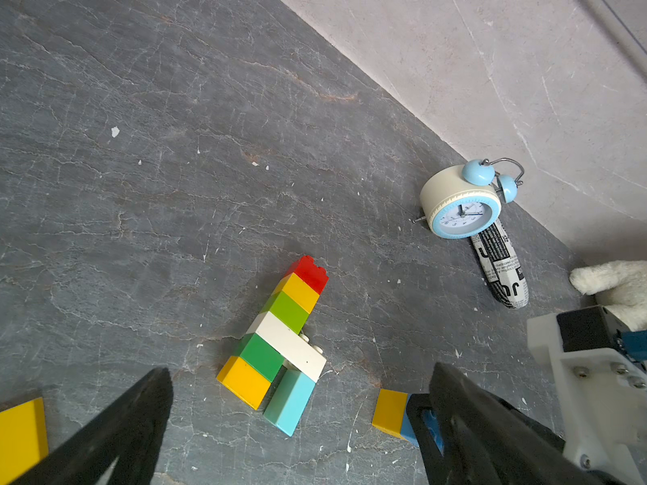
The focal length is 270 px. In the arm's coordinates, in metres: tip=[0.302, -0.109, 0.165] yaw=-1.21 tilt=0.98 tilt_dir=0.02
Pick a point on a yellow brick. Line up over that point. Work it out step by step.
Yellow brick: at (239, 378)
Where the gripper would land: (225, 375)
Gap right in the image: about 0.010 m
Gap up in the image: about -0.003 m
Image right, in the arm's axes = (cos(yaw), sin(yaw)) = (cos(-1.21), sin(-1.21)) = (0.353, -0.936)
Image up, in the arm's axes = (-sin(yaw), cos(yaw)) = (0.936, 0.353)
Move = gap right * image right + gap up * image up = 0.010 * (0.353, -0.936) + (-0.003) * (0.936, 0.353) = (0.001, -0.010) m
Goal = tip + move = (0.302, -0.109) + (0.001, -0.010) = (0.303, -0.119) m
Length of the move = sqrt(0.001^2 + (-0.010)^2) = 0.010 m
Lined up already (within 0.02 m)? 0.010 < 0.02, so yes
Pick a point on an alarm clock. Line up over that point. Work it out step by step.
Alarm clock: at (460, 196)
Where the gripper would land: (225, 375)
Gap right in the image: about 0.241 m
Gap up in the image: about 0.175 m
Image right, in the arm's axes = (cos(yaw), sin(yaw)) = (cos(-1.21), sin(-1.21)) = (0.353, -0.936)
Image up, in the arm's axes = (-sin(yaw), cos(yaw)) = (0.936, 0.353)
Move = gap right * image right + gap up * image up = 0.241 * (0.353, -0.936) + 0.175 * (0.936, 0.353) = (0.249, -0.164) m
Goal = tip + move = (0.302, -0.109) + (0.249, -0.164) = (0.551, -0.273) m
Length of the move = sqrt(0.249^2 + (-0.164)^2) = 0.298 m
Lined up already (within 0.02 m)? 0.298 >= 0.02, so no
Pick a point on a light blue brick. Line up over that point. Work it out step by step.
Light blue brick: at (288, 403)
Where the gripper would land: (225, 375)
Gap right in the image: about 0.049 m
Gap up in the image: about -0.018 m
Image right, in the arm's axes = (cos(yaw), sin(yaw)) = (cos(-1.21), sin(-1.21)) = (0.353, -0.936)
Image up, in the arm's axes = (-sin(yaw), cos(yaw)) = (0.936, 0.353)
Move = gap right * image right + gap up * image up = 0.049 * (0.353, -0.936) + (-0.018) * (0.936, 0.353) = (0.000, -0.052) m
Goal = tip + move = (0.302, -0.109) + (0.000, -0.052) = (0.302, -0.161) m
Length of the move = sqrt(0.000^2 + (-0.052)^2) = 0.052 m
Lined up already (within 0.02 m)? 0.052 >= 0.02, so no
